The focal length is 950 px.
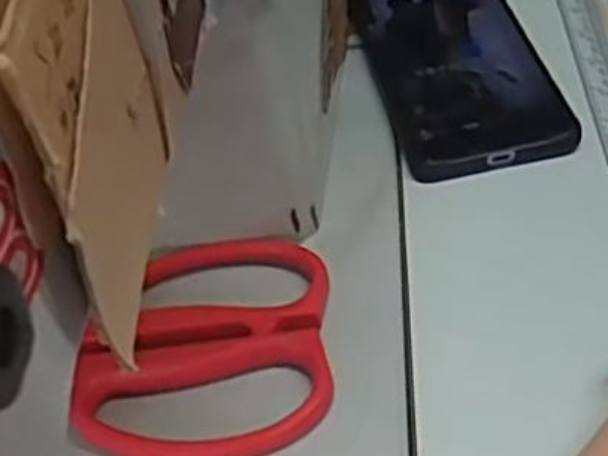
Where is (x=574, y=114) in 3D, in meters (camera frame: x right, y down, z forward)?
(0.124, -0.052, 0.423)

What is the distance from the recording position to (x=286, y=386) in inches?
13.45

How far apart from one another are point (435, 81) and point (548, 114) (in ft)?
0.185

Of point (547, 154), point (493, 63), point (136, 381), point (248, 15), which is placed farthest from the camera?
point (493, 63)

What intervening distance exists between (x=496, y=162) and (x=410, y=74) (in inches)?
2.81

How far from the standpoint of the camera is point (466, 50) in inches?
17.89

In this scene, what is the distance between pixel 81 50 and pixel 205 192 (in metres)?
0.218

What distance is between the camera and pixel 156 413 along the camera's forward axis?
0.342 m

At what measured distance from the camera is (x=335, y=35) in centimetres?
36.7

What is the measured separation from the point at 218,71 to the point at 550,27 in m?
0.220

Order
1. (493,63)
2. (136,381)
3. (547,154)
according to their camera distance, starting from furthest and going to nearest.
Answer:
1. (493,63)
2. (547,154)
3. (136,381)

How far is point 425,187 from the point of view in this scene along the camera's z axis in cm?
40.2

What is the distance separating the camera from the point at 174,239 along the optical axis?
37.4 cm

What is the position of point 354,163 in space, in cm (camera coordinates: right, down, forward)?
(2.2, -2.8, 41.1)

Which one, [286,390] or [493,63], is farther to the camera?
[493,63]

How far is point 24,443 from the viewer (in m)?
0.138

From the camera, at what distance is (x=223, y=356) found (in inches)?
13.15

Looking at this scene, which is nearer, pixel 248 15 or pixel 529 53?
pixel 248 15

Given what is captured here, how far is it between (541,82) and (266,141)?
153mm

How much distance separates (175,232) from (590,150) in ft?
0.591

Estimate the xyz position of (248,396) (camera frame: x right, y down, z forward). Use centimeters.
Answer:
(-1.9, 6.0, 34.3)

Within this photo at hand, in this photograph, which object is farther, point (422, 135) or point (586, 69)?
point (586, 69)

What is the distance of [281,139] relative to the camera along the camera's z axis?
0.350 metres
